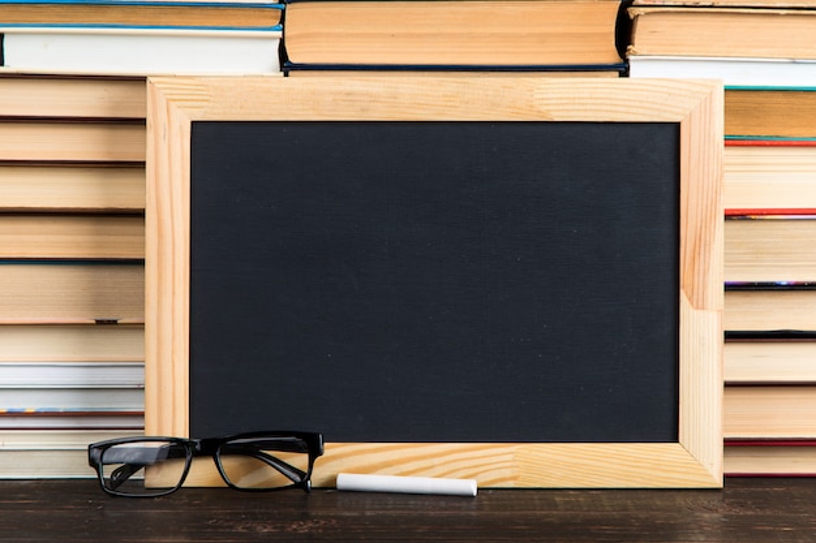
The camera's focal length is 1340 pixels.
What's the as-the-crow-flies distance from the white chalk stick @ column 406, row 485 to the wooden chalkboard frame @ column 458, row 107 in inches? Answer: approx. 8.8 inches
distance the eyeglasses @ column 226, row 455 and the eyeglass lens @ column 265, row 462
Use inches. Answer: approx. 0.9 inches
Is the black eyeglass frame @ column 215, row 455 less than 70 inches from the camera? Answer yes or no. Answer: yes
